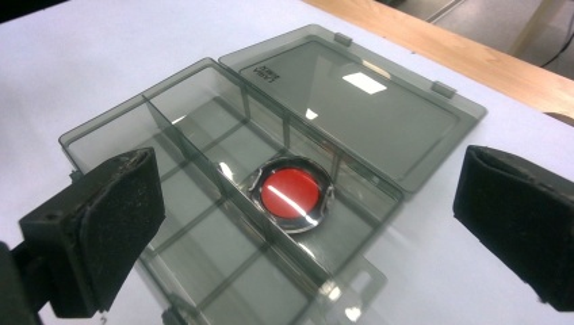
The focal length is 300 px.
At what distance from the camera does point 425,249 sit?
19.1 cm

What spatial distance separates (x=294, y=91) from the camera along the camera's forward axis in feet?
0.926

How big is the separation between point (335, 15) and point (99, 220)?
0.379m

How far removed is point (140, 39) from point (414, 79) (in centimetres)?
31.3

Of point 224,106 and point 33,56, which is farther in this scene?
point 33,56

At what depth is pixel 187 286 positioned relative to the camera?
0.181m

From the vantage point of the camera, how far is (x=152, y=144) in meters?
0.251

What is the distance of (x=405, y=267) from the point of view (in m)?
0.185

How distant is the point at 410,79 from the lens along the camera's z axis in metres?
0.282

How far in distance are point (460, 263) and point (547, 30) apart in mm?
1536

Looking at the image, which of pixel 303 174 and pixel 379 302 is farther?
pixel 303 174

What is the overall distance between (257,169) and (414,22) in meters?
0.322

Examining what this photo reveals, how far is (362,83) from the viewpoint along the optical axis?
0.937ft

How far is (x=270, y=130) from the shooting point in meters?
0.250

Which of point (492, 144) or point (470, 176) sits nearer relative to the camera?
point (470, 176)

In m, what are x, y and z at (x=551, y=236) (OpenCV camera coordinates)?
(0.055, 0.015, 0.061)

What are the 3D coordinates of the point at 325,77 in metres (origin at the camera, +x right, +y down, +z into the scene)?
(0.039, -0.084, 0.292)

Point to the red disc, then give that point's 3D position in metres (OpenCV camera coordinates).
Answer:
(291,191), at (0.004, 0.021, 0.210)
